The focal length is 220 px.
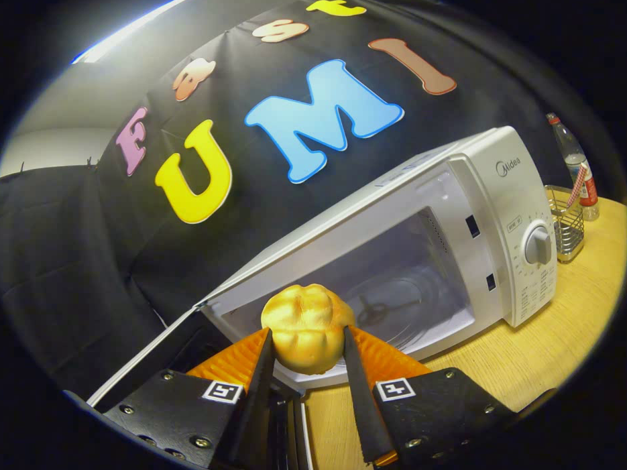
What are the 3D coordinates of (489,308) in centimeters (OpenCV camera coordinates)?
(20.9, 9.6, 18.2)

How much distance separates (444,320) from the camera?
0.221 m

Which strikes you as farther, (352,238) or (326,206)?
(326,206)

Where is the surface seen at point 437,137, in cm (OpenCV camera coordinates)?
(30.3, -27.5, 42.5)

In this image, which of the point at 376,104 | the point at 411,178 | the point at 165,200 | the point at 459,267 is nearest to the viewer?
the point at 411,178

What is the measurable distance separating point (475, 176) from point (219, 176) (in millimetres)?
586

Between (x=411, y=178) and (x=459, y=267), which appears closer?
(x=411, y=178)

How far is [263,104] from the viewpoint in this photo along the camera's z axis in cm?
48.4

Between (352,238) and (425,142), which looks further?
(425,142)

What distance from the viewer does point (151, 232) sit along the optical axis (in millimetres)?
640

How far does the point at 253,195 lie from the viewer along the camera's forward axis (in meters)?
0.546

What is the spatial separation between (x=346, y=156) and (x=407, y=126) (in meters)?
0.179

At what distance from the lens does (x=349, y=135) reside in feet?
1.516

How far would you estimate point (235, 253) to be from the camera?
595 mm

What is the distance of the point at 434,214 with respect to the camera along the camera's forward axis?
0.540ft

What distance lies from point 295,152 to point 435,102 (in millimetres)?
406

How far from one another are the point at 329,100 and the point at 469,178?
1.493 feet

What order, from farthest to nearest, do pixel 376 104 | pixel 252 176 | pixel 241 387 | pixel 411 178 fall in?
pixel 252 176, pixel 376 104, pixel 411 178, pixel 241 387

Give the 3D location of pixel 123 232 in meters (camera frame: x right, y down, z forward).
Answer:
(-0.801, -0.020, 0.668)

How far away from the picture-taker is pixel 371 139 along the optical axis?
45.6 centimetres

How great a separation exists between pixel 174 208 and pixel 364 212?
65.9 cm

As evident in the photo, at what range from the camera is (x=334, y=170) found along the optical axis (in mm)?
492

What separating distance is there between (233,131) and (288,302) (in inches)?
22.77
